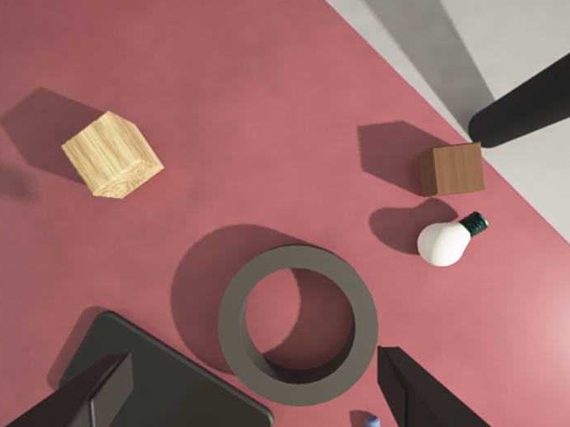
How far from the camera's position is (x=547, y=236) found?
26.0 cm

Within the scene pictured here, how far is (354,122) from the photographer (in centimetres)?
27.1

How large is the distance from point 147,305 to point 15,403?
12.8 centimetres

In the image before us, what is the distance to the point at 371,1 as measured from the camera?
0.906 m

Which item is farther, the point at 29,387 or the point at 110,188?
the point at 29,387

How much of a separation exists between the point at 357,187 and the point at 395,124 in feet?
0.169

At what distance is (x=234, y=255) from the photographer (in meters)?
0.277

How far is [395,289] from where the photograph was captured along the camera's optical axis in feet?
0.877

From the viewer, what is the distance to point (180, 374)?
0.886 feet

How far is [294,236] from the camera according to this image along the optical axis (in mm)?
273

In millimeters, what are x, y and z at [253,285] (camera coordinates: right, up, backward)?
(-21, -47, -251)

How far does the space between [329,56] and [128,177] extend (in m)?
0.163

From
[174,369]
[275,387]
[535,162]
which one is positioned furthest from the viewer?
[535,162]

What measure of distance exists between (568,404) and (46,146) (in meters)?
0.415

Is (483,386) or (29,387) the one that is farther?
(29,387)

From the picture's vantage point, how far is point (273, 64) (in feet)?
0.906

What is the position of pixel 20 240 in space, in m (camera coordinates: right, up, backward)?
(-0.201, -0.021, -0.289)
